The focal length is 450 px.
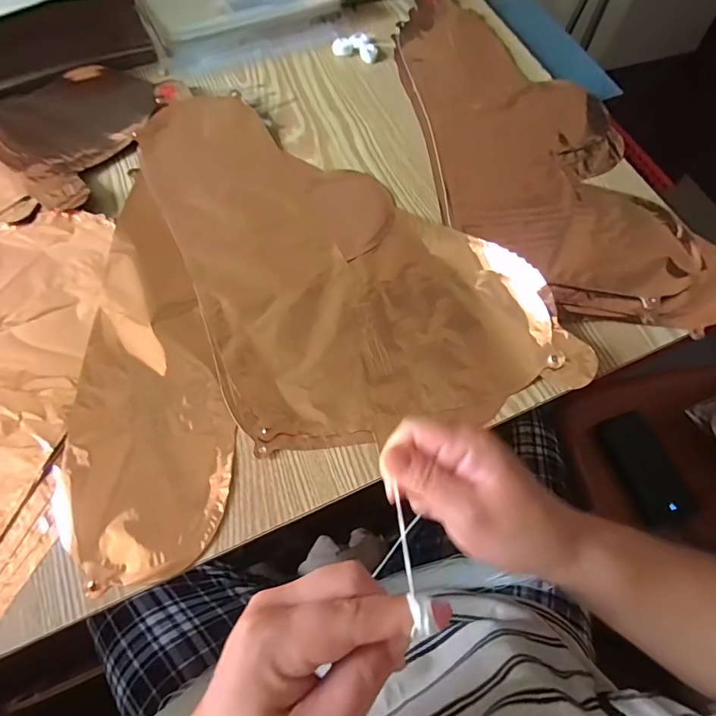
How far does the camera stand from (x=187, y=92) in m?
0.468

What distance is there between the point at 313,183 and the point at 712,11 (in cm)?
252.7

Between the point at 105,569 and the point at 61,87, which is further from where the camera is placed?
the point at 61,87

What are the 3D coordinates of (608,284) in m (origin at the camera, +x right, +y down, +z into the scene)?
(0.225, -0.066, 0.401)

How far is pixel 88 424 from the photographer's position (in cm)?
33.3

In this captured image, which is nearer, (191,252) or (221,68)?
(191,252)

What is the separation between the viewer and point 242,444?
33.0 cm

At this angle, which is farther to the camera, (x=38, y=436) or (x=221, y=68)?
(x=221, y=68)

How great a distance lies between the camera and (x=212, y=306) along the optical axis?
14.79 inches

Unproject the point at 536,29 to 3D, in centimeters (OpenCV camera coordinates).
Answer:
(22.7, -41.7, 56.7)

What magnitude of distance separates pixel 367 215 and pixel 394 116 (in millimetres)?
141

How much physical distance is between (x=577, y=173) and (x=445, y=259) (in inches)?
7.38

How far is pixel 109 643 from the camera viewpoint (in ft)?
1.564

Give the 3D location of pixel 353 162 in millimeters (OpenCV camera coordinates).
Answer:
(-4, -196, 449)

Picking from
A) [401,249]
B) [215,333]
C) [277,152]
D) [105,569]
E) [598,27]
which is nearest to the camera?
[105,569]

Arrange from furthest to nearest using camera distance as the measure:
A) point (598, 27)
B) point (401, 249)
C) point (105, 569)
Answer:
point (598, 27), point (401, 249), point (105, 569)

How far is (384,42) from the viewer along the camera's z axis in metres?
0.523

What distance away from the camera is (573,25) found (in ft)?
3.664

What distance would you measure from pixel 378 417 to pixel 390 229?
182 millimetres

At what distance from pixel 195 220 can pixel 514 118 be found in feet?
1.138

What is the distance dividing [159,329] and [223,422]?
0.097 meters

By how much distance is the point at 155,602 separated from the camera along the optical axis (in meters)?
0.493

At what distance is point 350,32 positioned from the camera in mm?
526
